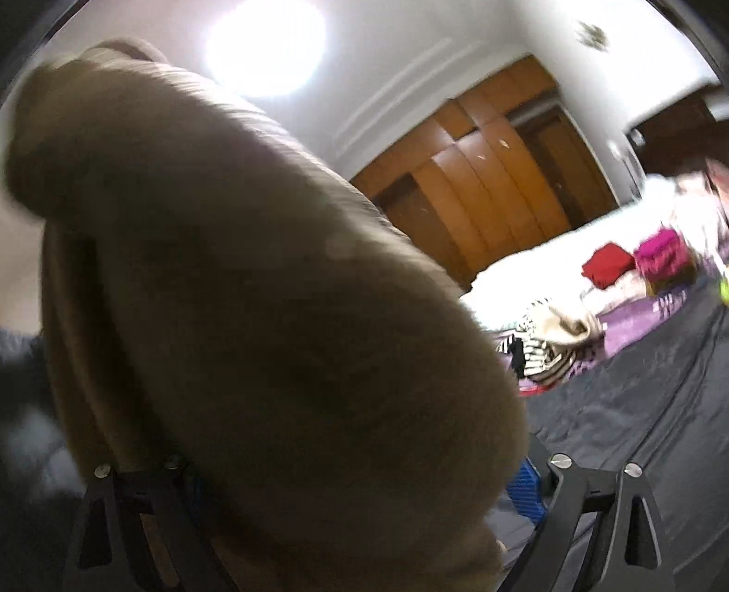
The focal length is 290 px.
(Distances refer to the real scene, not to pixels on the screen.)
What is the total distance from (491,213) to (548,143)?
1392 millimetres

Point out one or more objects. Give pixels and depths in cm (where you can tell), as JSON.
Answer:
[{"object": "dark bed cover", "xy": [642, 389]}, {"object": "striped garment", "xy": [545, 347], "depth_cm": 85.2}, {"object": "white quilt", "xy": [540, 269], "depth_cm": 145.8}]

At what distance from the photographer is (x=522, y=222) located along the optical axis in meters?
3.041

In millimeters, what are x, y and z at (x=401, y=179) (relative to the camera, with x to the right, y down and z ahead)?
(488, -1575, 3611)

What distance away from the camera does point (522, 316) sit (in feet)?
3.107

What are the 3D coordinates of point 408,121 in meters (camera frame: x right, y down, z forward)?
(0.545, -2.266, 3.188)

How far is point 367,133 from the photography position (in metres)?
3.306

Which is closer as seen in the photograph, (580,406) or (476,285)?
(580,406)

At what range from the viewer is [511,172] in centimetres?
290.7

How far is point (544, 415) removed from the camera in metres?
0.351

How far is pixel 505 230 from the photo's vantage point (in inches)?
125.26

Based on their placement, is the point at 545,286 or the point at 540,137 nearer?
the point at 545,286

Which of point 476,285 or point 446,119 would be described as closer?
point 476,285

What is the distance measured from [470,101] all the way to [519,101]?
61.1 centimetres

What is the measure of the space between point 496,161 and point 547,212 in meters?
0.859

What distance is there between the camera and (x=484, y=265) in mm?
3449

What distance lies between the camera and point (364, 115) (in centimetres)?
293.5

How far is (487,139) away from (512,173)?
0.513 meters
